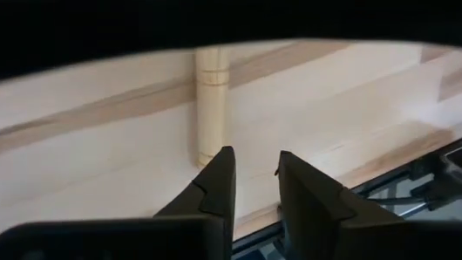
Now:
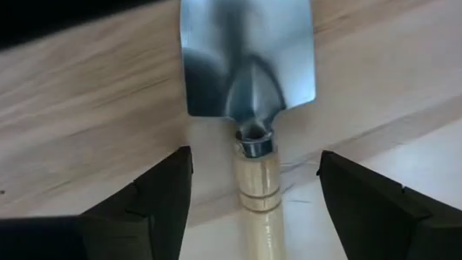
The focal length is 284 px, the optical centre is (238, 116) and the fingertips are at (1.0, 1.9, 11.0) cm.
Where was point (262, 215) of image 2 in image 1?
[215, 87]
